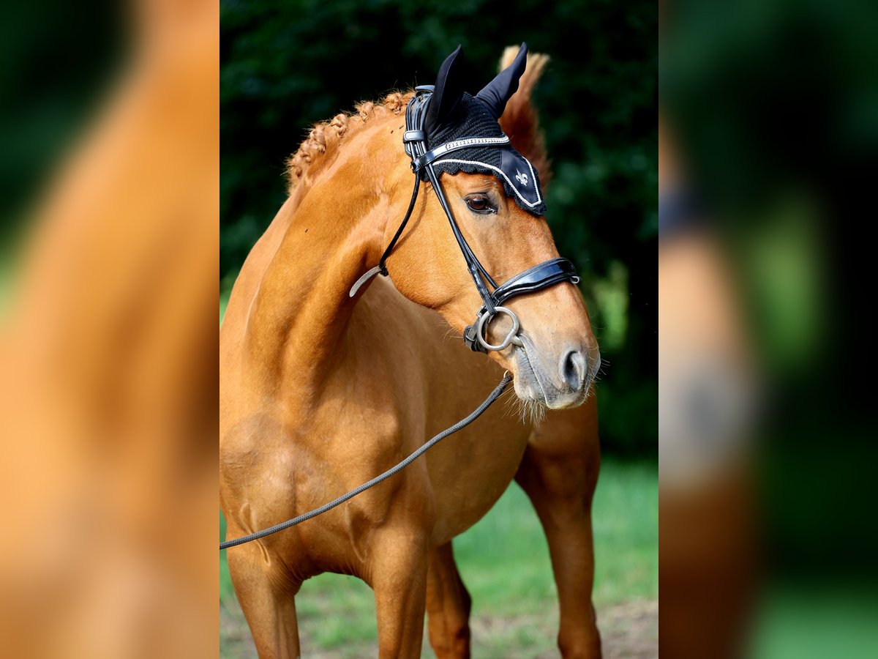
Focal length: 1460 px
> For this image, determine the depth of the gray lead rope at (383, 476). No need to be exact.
Roughly 2.6 m from the viewpoint.
